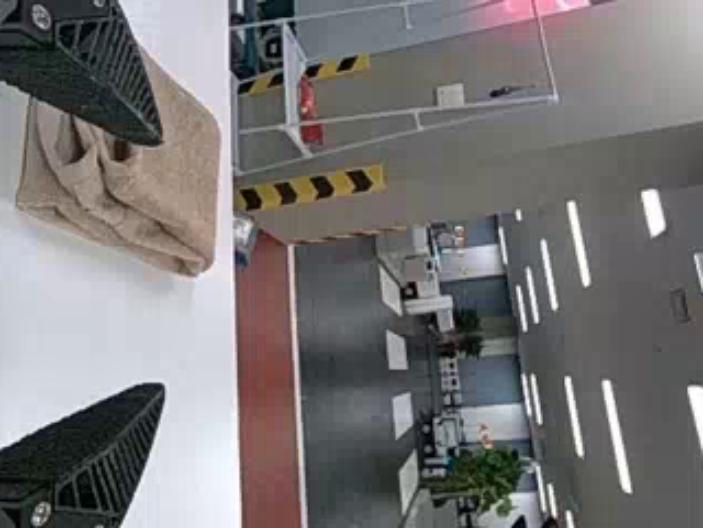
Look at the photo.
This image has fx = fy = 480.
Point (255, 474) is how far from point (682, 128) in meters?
2.56 m
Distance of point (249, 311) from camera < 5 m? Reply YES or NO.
YES
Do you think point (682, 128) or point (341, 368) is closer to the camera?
Point (682, 128)
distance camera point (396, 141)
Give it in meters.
2.27 m
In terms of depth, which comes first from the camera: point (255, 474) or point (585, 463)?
Point (255, 474)
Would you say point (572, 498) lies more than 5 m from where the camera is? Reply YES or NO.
YES
